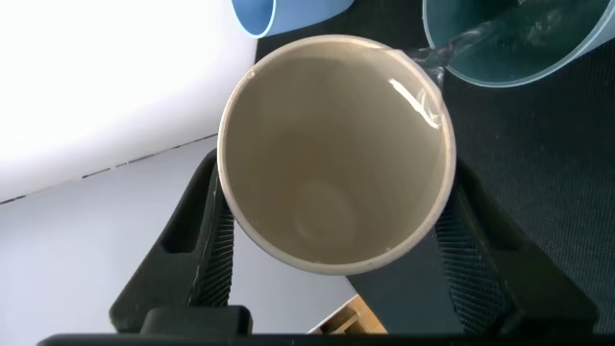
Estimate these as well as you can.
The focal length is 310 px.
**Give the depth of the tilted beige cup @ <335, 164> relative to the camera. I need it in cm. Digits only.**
14.2

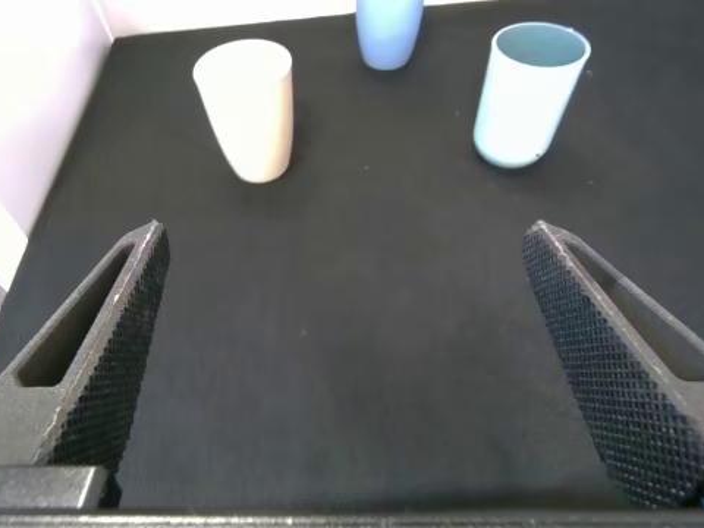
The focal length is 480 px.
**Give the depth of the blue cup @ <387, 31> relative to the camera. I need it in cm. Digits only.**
50.3

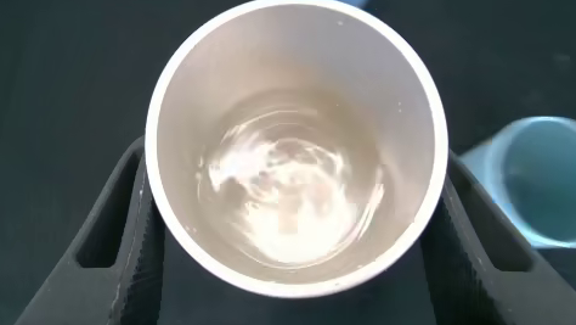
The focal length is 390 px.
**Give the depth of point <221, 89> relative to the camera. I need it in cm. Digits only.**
11.8

